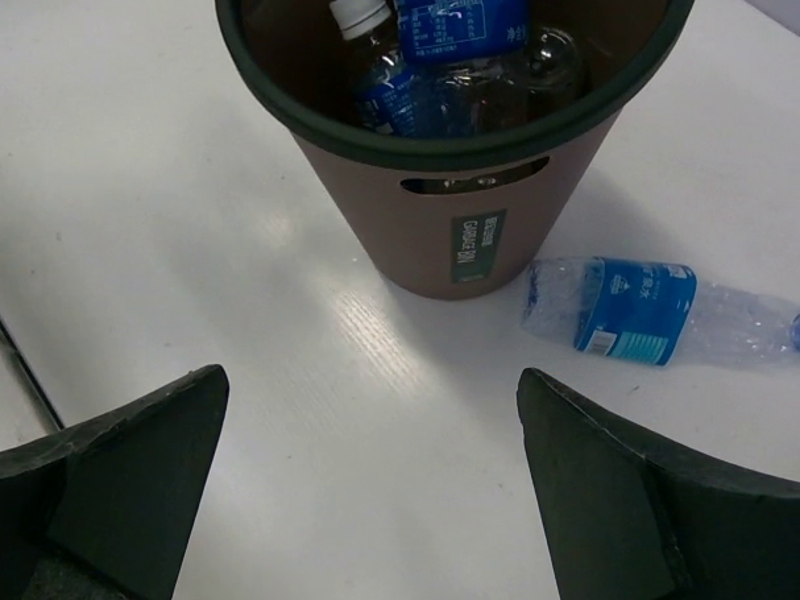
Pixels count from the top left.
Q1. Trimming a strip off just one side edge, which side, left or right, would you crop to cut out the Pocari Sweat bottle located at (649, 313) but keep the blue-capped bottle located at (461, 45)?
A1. right

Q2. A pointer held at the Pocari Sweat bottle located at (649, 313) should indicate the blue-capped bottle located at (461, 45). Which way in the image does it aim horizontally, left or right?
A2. left

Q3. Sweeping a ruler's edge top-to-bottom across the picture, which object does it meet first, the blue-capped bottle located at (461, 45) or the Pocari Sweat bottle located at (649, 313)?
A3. the blue-capped bottle

